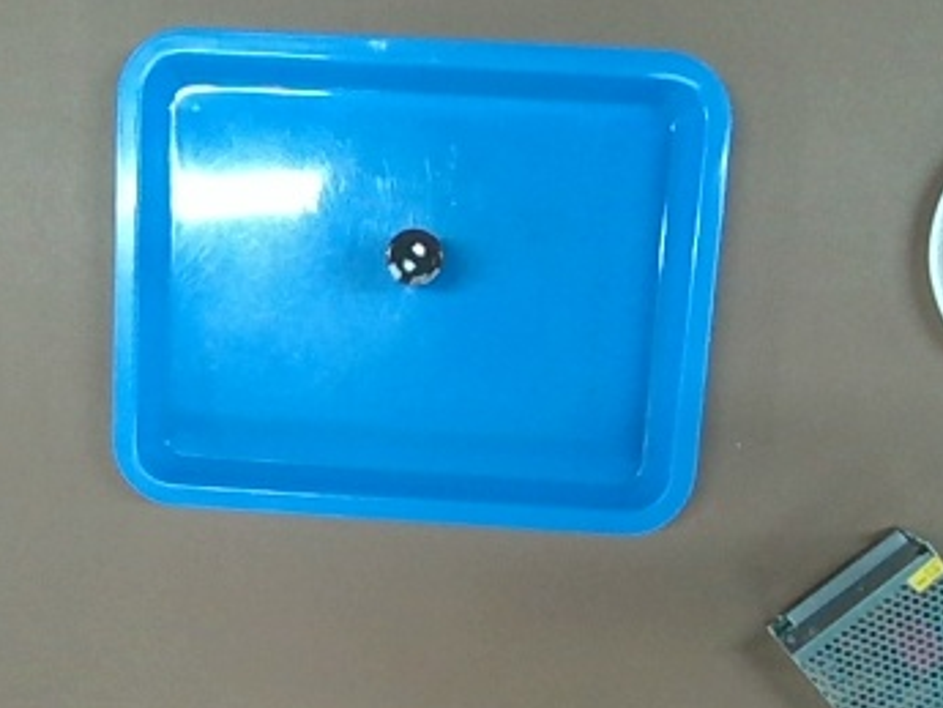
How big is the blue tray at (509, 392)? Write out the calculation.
Real size ≈ 33.2 cm
Opposite edges: (116, 266), (711, 295)
Size in pixels = √((711 − 116)² + (295 − 266)²) = 596 px
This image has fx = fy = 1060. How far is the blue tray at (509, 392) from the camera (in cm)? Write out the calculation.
Depth = focal length × real size ÷ size in pixels = 1060 × 33.2 ÷ 596 = 59.0 cm
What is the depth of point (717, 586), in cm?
63.9
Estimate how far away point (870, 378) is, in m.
0.614
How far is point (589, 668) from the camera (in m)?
0.651
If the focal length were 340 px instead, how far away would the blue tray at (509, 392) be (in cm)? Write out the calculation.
Depth = focal length × real size ÷ size in pixels = 340 × 33.2 ÷ 596 = 18.9 cm
